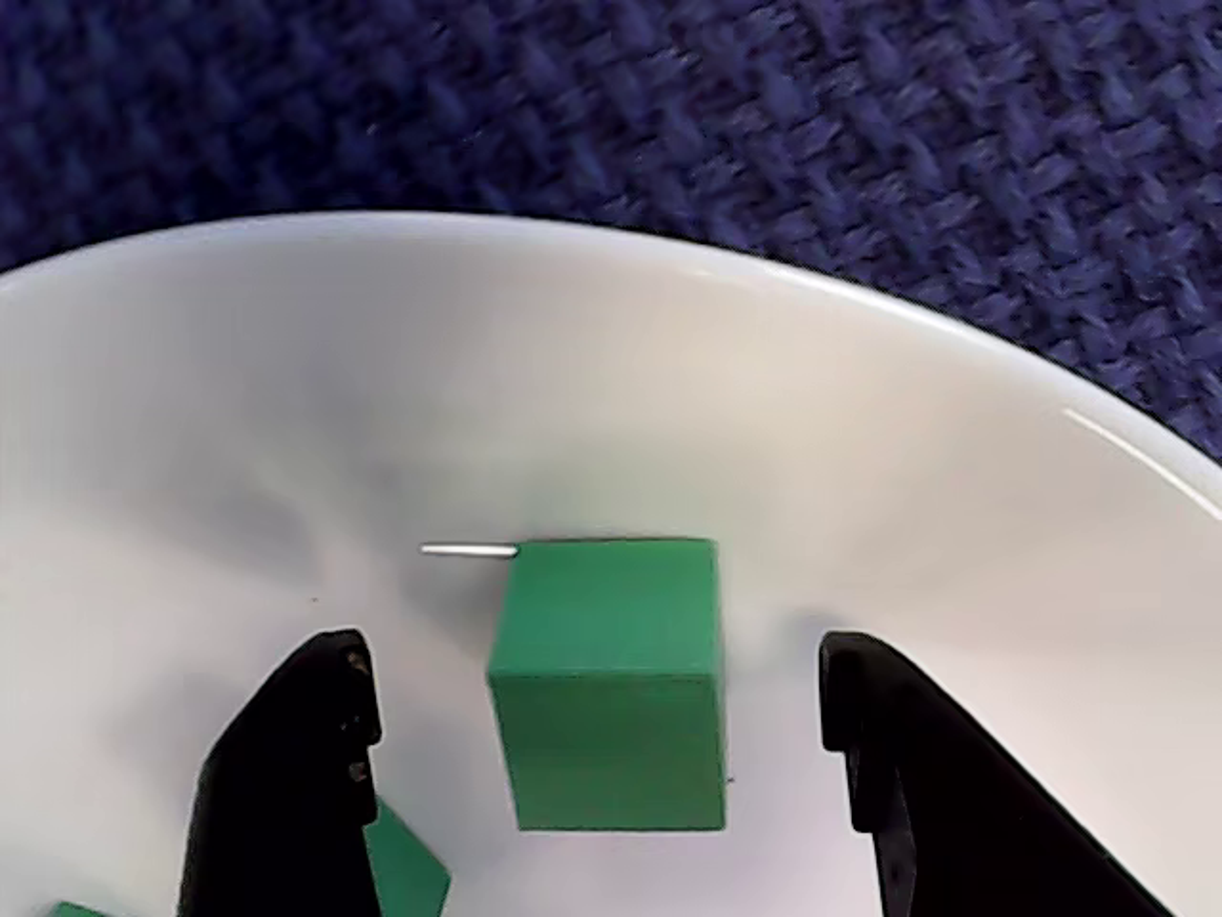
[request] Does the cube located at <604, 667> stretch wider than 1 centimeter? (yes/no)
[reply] Yes
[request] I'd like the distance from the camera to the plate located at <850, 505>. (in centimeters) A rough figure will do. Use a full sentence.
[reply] Seen from the camera, the plate located at <850, 505> lies at a depth of 10 centimeters.
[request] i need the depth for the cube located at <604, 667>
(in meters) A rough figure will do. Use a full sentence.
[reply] The cube located at <604, 667> is at a depth of 0.09 meters.
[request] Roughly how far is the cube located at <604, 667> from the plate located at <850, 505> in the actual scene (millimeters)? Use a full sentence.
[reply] The estimated distance from the plate located at <850, 505> to the cube located at <604, 667> is 30 millimeters.
